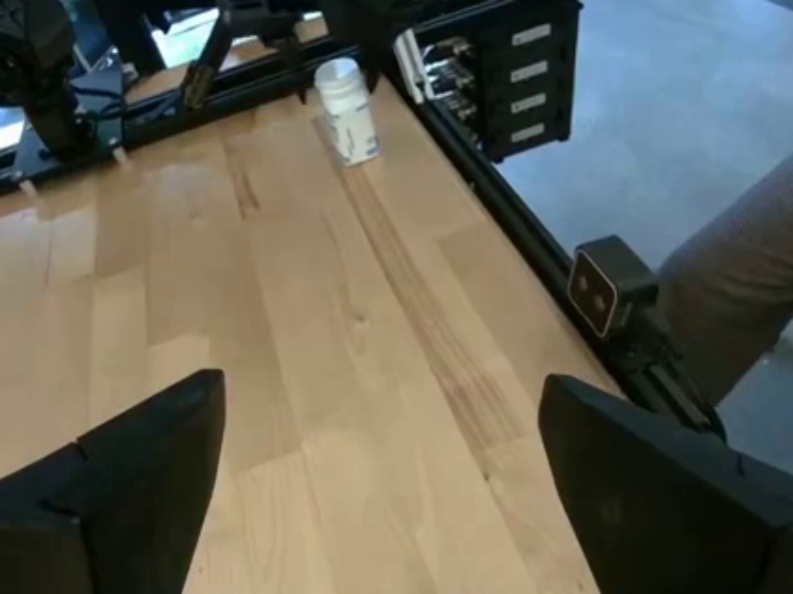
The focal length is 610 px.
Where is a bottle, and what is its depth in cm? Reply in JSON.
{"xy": [338, 75], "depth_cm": 51.9}
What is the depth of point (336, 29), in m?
0.482
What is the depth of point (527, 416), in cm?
35.8
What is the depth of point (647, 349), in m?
0.347
